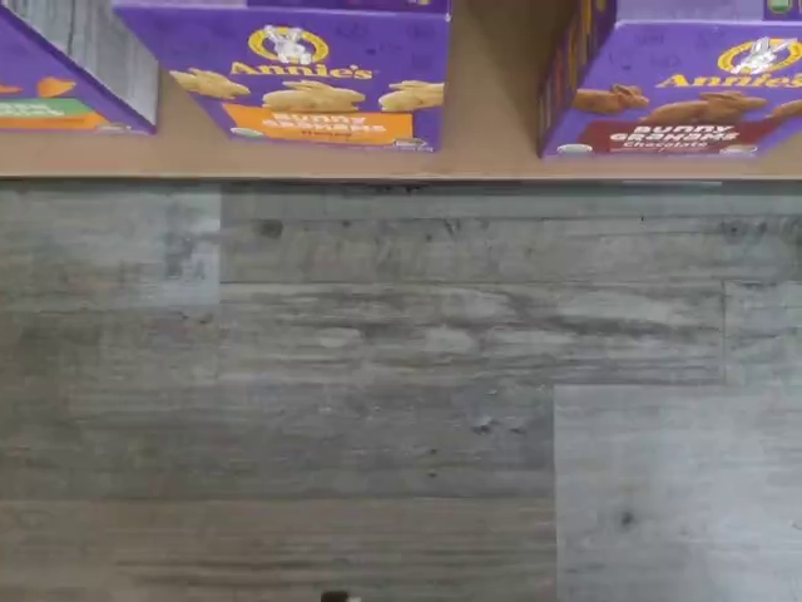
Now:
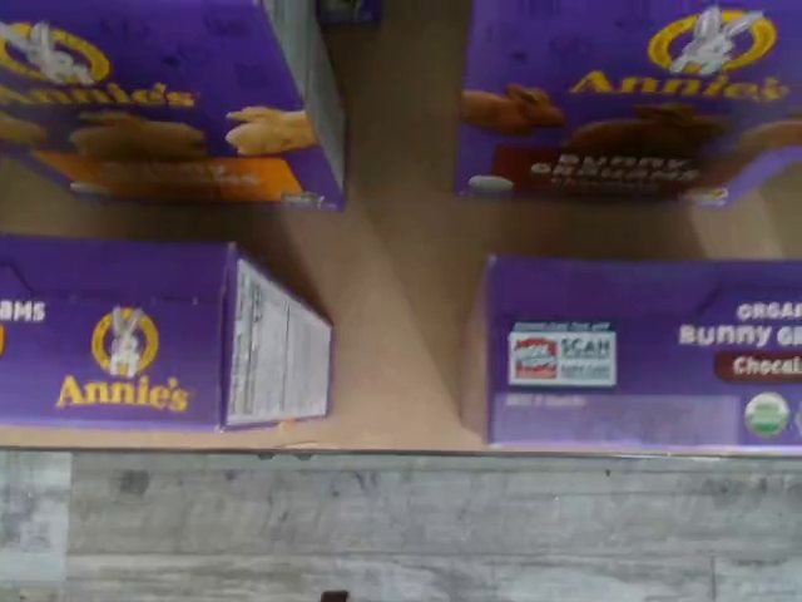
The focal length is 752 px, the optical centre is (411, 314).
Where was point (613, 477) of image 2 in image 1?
[646, 221]
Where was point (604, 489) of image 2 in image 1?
[640, 231]
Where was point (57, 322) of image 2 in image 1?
out of view
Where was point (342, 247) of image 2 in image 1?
hidden
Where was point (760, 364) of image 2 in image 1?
out of view
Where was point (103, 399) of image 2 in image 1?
out of view
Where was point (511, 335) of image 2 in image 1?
out of view
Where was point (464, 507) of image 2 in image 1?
[530, 246]
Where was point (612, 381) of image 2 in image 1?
out of view
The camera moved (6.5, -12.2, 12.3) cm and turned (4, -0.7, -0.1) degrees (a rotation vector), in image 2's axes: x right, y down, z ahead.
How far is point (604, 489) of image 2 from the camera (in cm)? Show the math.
Same point in image 1: (640, 231)
Lens distortion: small
With the camera's turn undone = (640, 231) rotated by (-4, 0.7, 0.1) degrees = (649, 284)
Shift in y = 284 − 489 = -205 px
Pixels from centre = 284 − 314 = -30 px
Depth = (focal length × move down − pixels from centre × move ahead) ÷ shift = (752 × (-12.2) − (-30) × 12.3) ÷ (-205) = (-9174.4 − (-369)) ÷ (-205) = -8805.4 ÷ (-205) = 43.0 cm
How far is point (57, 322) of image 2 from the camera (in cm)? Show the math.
Same point in image 1: out of view, so can't triangulate
Depth by eye ≈ 18.3 cm
